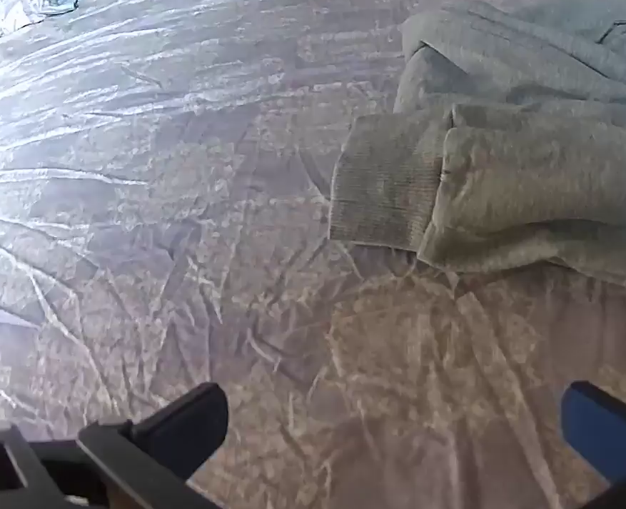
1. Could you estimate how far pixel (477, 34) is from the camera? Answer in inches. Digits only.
12.6
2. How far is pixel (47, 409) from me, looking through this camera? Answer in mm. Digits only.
267
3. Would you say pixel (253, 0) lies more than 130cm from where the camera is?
no
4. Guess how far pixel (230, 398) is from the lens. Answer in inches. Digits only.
9.8
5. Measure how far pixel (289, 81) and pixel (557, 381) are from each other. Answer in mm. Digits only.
341
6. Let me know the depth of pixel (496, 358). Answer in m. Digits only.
0.231
